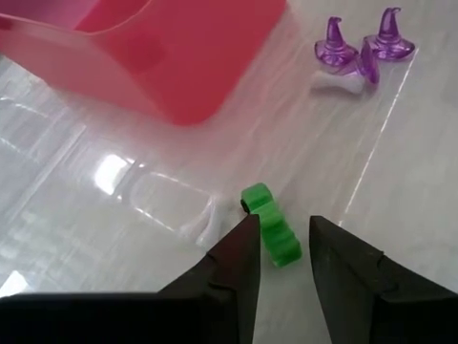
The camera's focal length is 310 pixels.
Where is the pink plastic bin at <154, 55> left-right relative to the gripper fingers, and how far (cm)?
5 centimetres left

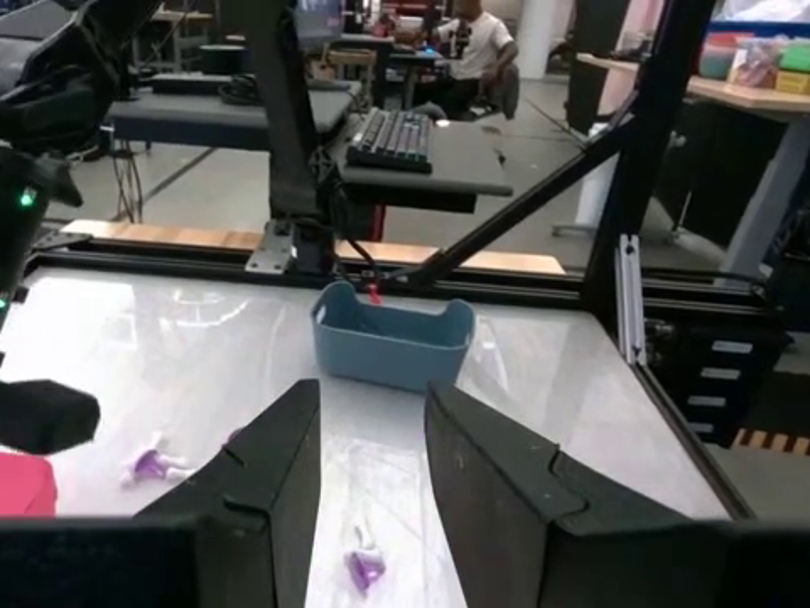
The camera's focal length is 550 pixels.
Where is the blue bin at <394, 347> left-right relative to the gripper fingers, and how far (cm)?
5 centimetres right

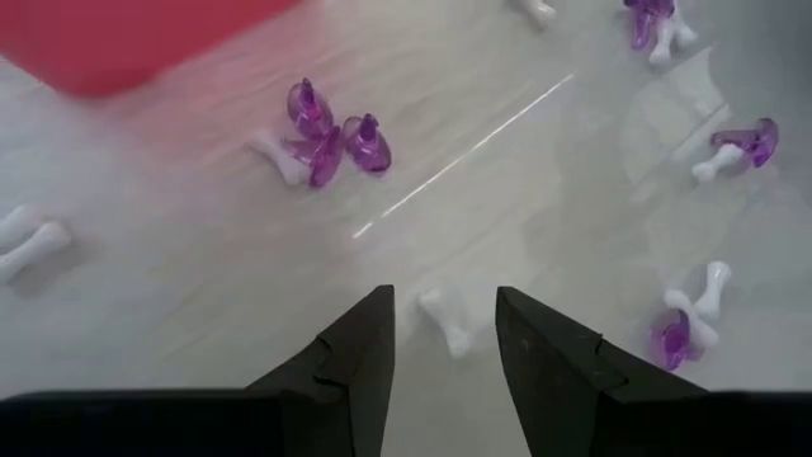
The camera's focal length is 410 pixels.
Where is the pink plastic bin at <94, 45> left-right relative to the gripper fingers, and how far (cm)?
10 centimetres left

